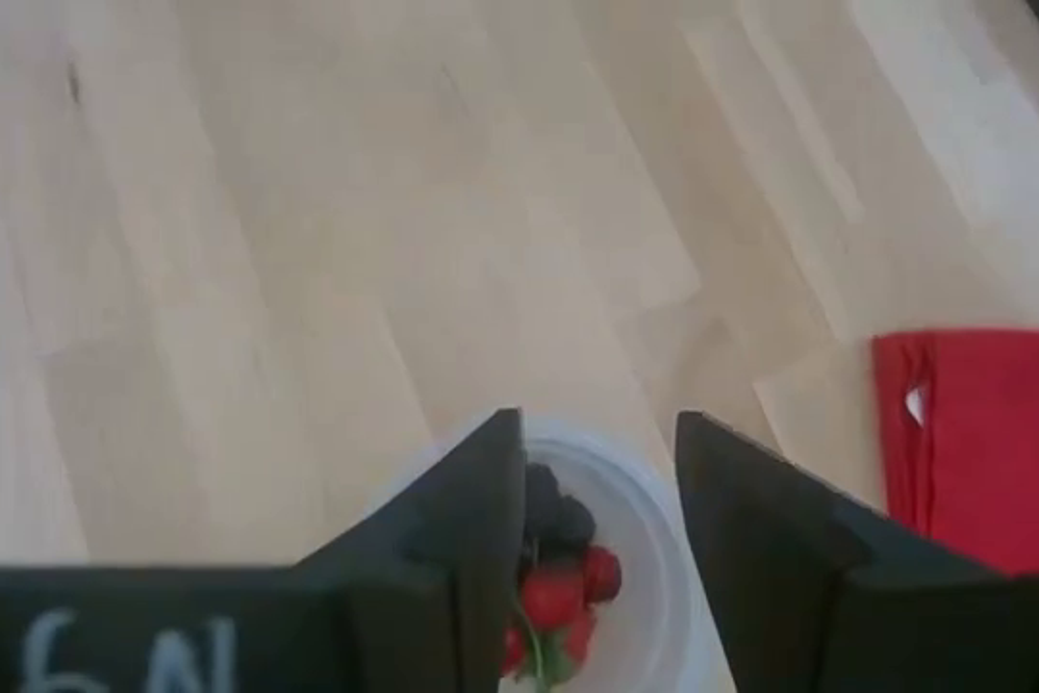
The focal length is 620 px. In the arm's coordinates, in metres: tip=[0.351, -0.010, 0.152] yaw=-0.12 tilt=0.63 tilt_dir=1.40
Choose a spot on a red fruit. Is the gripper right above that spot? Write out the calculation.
Red fruit: at (601, 566)
Going straight down, the gripper lands at: (564, 487)
Error right in the picture ~ 0.015 m
Error up in the picture ~ -0.029 m
Picture right, in the arm's axes = (cos(yaw), sin(yaw)) = (cos(-0.12), sin(-0.12)) = (0.993, -0.120)
Picture up, in the arm's axes = (-sin(yaw), cos(yaw)) = (0.120, 0.993)
Move = error right * picture right + error up * picture up = 0.015 * (0.993, -0.120) + (-0.029) * (0.120, 0.993) = (0.011, -0.031) m
Goal = tip + move = (0.351, -0.010) + (0.011, -0.031) = (0.362, -0.041) m
Length of the move = sqrt(0.011**2 + (-0.031)**2) = 0.033 m
Lined up (within 0.02 m)? 0.033 >= 0.02, so no
